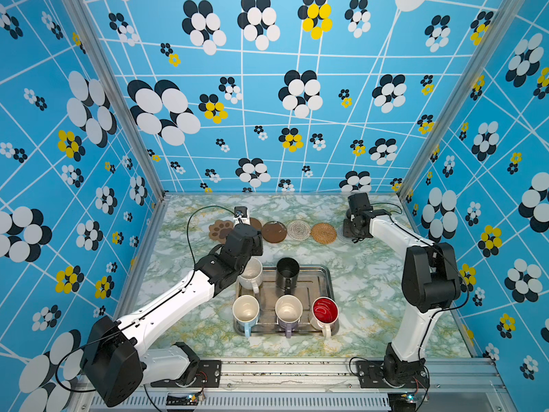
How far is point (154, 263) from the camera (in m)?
0.998
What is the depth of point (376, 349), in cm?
79.7
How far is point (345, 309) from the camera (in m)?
0.882
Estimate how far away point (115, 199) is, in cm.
91.5
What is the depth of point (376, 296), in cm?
90.8
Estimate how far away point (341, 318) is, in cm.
86.4
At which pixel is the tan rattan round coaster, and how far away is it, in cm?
(323, 233), 108.0 cm
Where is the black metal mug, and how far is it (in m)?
(288, 269), 0.918 m
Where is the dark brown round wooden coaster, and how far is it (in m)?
(255, 223), 1.113 m
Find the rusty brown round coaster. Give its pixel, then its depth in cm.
(274, 231), 108.9 cm
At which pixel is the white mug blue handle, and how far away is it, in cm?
(246, 309), 86.1 cm
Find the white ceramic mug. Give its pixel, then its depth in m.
(253, 273), 0.950 m
